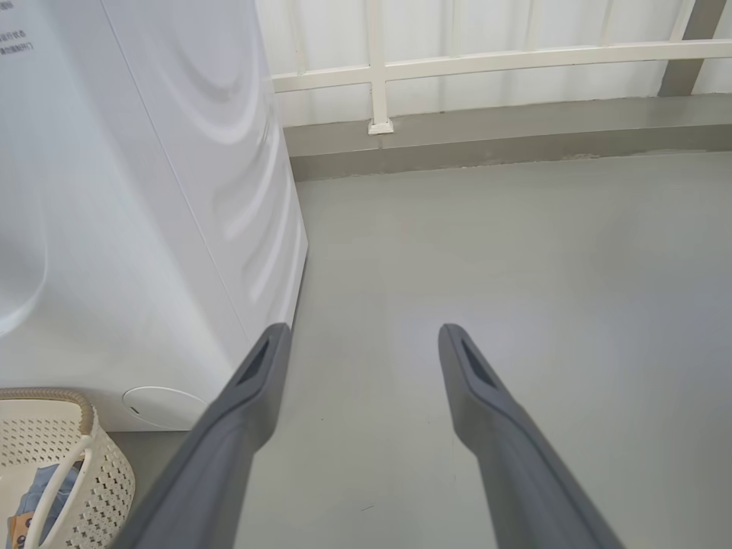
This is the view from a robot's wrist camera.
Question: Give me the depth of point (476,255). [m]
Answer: 0.730 m

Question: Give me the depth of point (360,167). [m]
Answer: 1.017 m

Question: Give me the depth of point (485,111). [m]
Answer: 1.132 m

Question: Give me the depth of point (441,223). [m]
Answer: 0.822 m

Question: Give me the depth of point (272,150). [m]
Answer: 0.552 m

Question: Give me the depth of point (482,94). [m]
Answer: 1.132 m

